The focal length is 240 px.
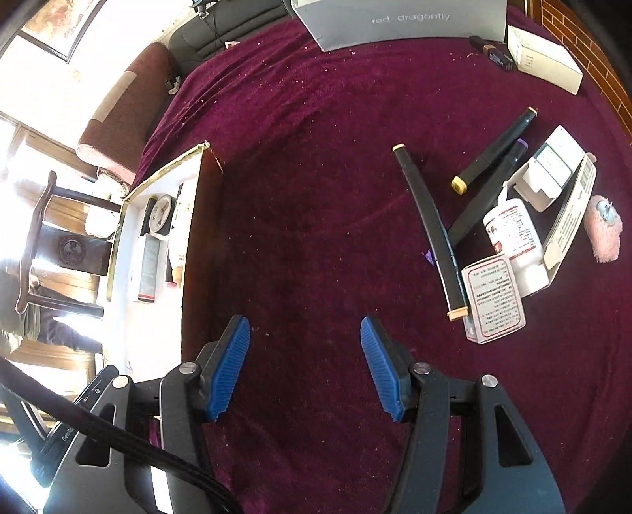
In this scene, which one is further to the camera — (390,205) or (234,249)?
(234,249)

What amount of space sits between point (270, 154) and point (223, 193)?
7.3 centimetres

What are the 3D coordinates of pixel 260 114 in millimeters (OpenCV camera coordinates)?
(-60, -194, 281)

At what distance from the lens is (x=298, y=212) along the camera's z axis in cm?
21.9

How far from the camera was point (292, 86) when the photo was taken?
0.272 meters

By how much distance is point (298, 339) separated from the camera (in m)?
0.191

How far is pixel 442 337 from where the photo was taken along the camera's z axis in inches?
5.71

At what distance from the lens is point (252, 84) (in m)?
0.315

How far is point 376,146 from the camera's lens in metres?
0.200

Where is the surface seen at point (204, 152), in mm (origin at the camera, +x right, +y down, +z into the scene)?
(-117, -125, 247)

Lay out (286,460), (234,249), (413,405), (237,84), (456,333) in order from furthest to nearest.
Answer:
(237,84) → (234,249) → (286,460) → (456,333) → (413,405)

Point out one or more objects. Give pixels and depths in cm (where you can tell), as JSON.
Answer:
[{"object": "grey box", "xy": [395, 19]}, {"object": "white bottle", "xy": [516, 233]}, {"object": "opened white package", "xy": [553, 174]}, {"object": "small printed carton", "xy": [493, 302], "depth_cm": 10.9}, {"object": "white carton", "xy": [543, 57]}]

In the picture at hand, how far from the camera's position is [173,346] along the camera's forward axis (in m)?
0.251

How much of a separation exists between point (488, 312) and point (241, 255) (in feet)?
0.705

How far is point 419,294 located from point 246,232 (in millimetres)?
171

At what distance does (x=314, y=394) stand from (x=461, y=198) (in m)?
0.193

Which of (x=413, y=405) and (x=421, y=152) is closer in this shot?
(x=413, y=405)

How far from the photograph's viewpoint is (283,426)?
178mm
